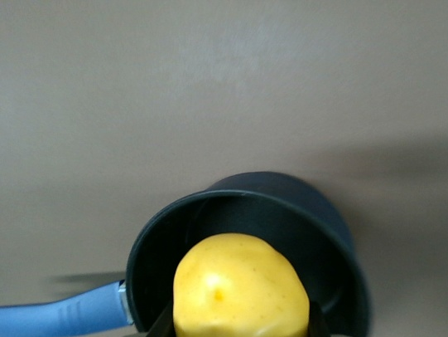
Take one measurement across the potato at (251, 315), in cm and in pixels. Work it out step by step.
Physical size ≈ 5.9 cm
Endpoints: (173, 315), (308, 315)
Size in the image = 308 − 173 = 135 px
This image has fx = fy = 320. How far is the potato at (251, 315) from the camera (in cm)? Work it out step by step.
Distance from the camera = focal length × physical size / size in the image = 320 × 5.9 / 135 = 14.0 cm
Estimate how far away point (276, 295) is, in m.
0.138
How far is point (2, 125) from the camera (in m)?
0.311
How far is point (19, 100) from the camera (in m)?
0.300
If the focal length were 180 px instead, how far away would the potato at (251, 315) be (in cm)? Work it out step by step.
Distance from the camera = focal length × physical size / size in the image = 180 × 5.9 / 135 = 7.9 cm
